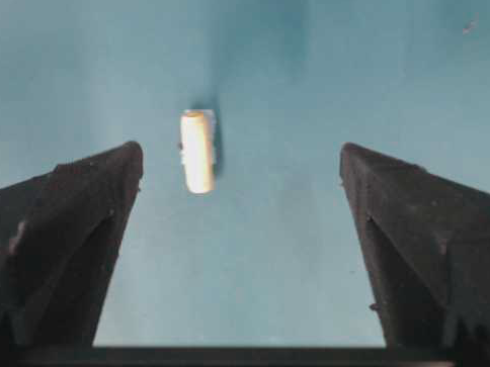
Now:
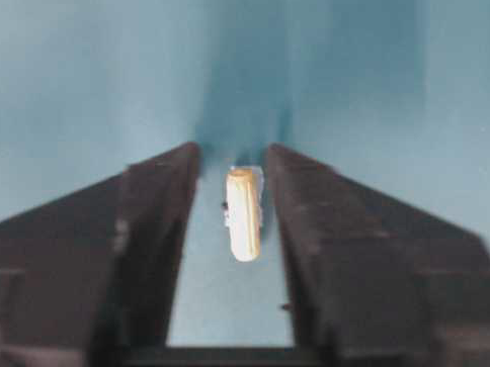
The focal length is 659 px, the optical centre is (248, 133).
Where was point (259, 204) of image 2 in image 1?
[211, 142]
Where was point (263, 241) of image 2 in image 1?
[217, 176]
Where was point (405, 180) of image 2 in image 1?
[337, 126]
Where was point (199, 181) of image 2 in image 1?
moved
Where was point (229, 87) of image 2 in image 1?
[187, 46]
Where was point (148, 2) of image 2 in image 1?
out of view
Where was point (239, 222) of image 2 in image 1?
[193, 160]
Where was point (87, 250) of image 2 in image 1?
on the gripper
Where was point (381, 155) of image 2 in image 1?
[316, 104]
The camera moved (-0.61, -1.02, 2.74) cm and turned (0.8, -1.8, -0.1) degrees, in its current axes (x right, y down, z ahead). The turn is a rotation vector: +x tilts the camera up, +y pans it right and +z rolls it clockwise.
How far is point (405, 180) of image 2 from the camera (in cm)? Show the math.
Match in image 1: (337, 126)
Lens distortion: small
Corrected for the turn = (337, 126) rotated by (-0.8, 1.8, 0.1) degrees = (358, 135)
Disparity in x = 358 - 405 = -47 px
Pixels from centre = 358 - 248 = 110 px
Depth = (focal length × move right - pixels from centre × move ahead) / disparity = (659 × (-0.61) - 110 × 2.74) / (-47) = (-401.99 - 301.4) / (-47) = -703.39 / (-47) = 15.0 cm
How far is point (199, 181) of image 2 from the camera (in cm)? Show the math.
Match in image 1: it moved, so can't triangulate
Estimated depth ≈ 13.3 cm
